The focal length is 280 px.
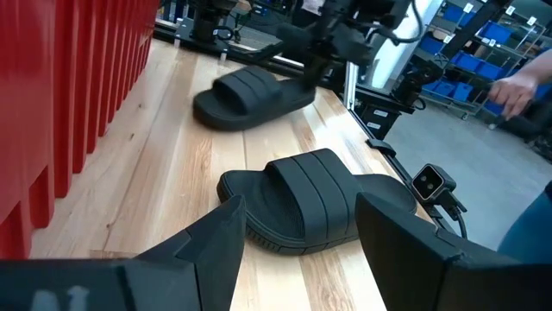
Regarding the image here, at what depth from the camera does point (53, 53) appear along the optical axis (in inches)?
5.85

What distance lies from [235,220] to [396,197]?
1.074 ft

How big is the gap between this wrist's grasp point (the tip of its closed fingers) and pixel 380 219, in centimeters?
3.2

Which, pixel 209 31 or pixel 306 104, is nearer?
pixel 306 104

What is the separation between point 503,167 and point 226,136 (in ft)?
15.130

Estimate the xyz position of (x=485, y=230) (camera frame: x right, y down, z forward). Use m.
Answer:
(1.680, 0.587, 2.243)

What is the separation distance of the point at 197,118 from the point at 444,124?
5.016 meters

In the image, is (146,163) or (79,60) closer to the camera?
(79,60)

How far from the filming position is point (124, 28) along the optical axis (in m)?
0.277

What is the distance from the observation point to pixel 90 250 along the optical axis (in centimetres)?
20.7

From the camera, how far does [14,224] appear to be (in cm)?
14.9

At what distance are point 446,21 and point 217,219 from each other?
18.621ft

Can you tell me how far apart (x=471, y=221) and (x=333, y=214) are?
8.405 ft

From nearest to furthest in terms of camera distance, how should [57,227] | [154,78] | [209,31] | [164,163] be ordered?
1. [57,227]
2. [164,163]
3. [154,78]
4. [209,31]

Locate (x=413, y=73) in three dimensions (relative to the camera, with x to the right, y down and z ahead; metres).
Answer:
(0.400, -0.248, 0.820)

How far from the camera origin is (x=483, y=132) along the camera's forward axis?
4988 mm

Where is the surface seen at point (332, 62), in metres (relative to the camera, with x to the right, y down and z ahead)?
(0.102, -0.178, 0.522)

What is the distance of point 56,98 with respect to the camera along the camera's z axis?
0.170 meters

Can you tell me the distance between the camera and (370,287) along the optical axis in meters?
0.275

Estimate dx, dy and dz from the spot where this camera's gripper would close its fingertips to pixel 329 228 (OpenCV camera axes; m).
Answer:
(0.039, 0.049, 0.158)

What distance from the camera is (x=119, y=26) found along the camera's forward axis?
254 millimetres

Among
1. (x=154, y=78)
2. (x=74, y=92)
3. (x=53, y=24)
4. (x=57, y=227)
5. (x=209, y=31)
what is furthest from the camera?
(x=209, y=31)

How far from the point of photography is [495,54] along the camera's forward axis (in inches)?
181.57

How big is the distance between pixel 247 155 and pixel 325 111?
0.306m

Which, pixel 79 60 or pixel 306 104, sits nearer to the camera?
pixel 79 60

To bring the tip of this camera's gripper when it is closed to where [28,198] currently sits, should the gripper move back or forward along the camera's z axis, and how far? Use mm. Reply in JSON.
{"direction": "forward", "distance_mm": 44}

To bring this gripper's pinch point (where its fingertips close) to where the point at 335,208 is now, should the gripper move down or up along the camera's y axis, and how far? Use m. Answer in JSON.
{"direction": "down", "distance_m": 0.030}
